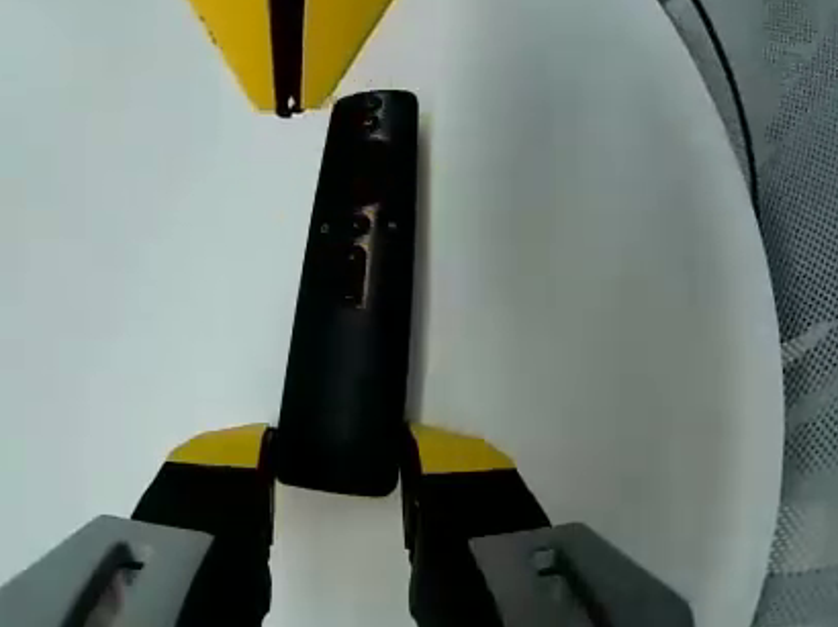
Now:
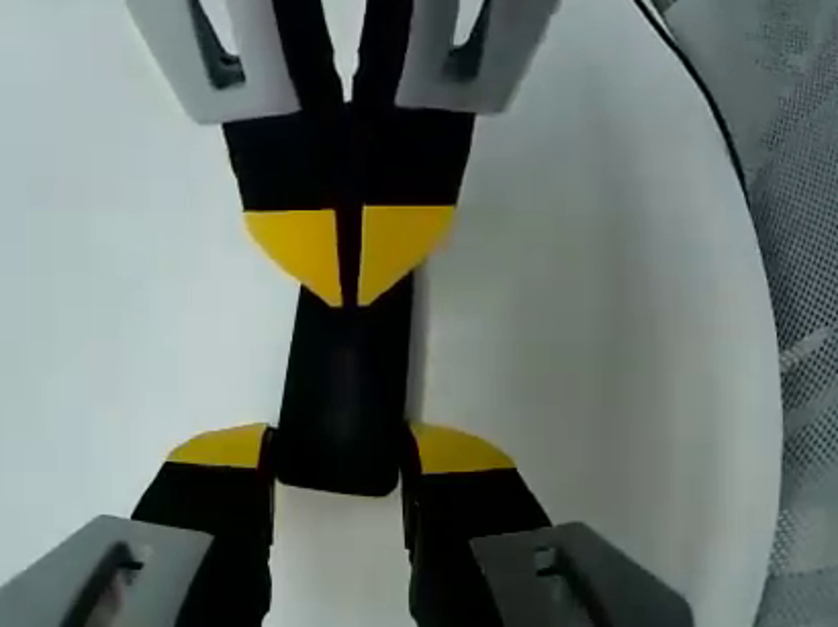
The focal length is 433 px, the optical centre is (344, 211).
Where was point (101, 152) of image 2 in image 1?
[98, 152]
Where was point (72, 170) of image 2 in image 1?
[70, 171]
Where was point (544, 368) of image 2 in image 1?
[546, 367]
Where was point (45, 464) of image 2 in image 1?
[50, 466]
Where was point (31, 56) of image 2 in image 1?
[28, 55]
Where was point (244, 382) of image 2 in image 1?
[244, 384]
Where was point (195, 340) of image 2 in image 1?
[193, 341]
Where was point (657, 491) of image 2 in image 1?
[659, 491]
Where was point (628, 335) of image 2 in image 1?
[632, 333]
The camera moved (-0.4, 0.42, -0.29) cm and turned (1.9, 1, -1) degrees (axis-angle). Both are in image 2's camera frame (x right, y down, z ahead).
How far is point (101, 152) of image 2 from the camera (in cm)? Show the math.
In image 1: (98, 152)
Lens distortion: too large to triangulate
Estimated depth ≈ 20.1 cm
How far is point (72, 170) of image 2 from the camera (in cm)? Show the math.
In image 1: (70, 171)
Lens distortion: too large to triangulate
Estimated depth ≈ 19.5 cm
